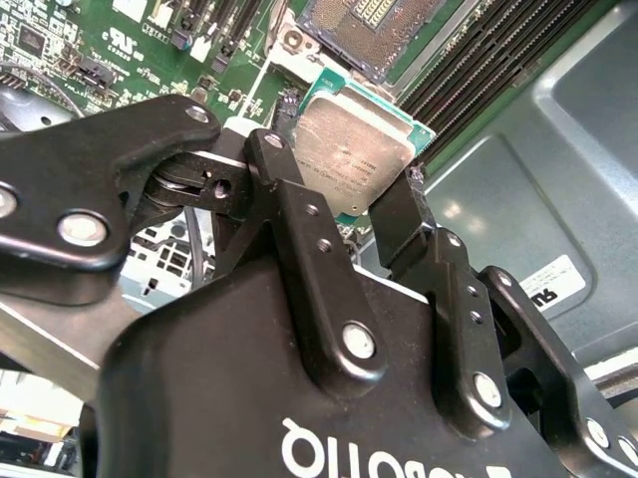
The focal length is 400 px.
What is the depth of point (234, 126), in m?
0.126
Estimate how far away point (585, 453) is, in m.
0.086
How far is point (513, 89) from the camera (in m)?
0.207
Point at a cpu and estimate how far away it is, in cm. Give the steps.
Pixel: (353, 138)
Opposite edges: (299, 116), (393, 179)
Apparent span = √((393 - 299)² + (179 - 116)²) = 113 px
True span ≈ 4.4 cm
Depth = focal length × true span / apparent span = 400 × 4.4 / 113 = 15.6 cm
